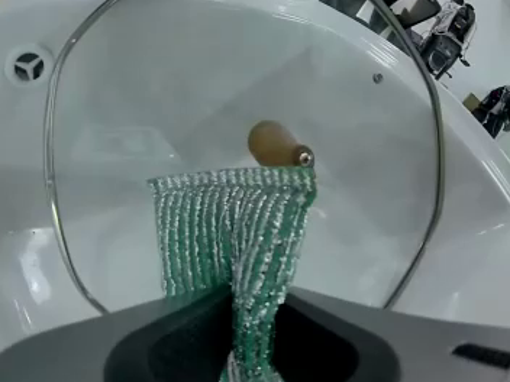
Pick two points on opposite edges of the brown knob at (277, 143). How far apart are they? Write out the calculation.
True size ≈ 4.3 cm
Opposite edges: (248, 143), (303, 143)
Apparent size = 303 - 248 = 55 px
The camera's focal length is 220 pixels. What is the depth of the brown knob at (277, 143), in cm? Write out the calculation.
Distance = focal length × true size / apparent size = 220 × 4.3 / 55 = 17.2 cm
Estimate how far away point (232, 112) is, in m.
0.210
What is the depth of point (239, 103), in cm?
21.0
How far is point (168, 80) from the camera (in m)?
0.149
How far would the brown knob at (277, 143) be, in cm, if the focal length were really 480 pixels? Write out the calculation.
Distance = focal length × true size / apparent size = 480 × 4.3 / 55 = 37.5 cm
